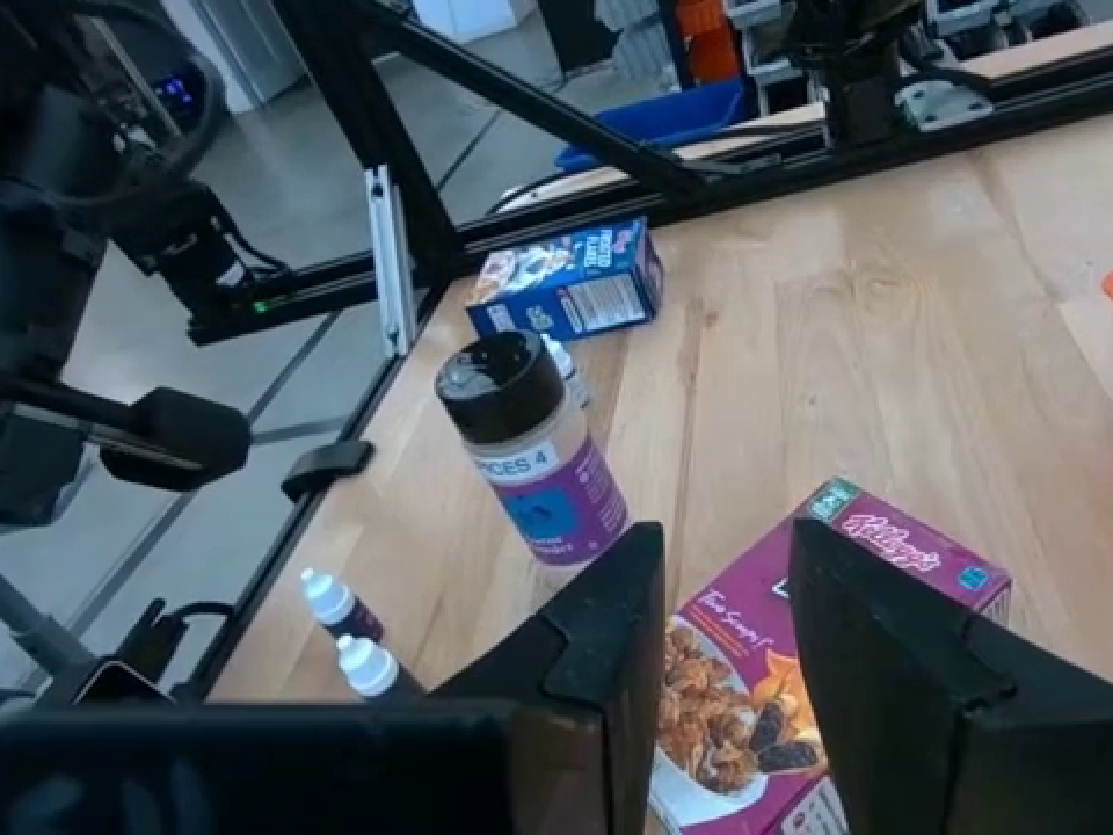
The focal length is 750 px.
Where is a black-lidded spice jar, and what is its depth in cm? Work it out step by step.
Pixel: (534, 441)
Endpoints: (484, 479), (585, 421)
Size in the image = sqrt((585 - 484)^2 + (479 - 421)^2) = 116 px
Real size: about 4.4 cm
Depth = focal length * real size / size in the image = 750 * 4.4 / 116 = 28.4 cm
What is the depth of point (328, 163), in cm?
371.7
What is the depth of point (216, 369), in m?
2.801
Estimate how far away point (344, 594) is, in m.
0.329
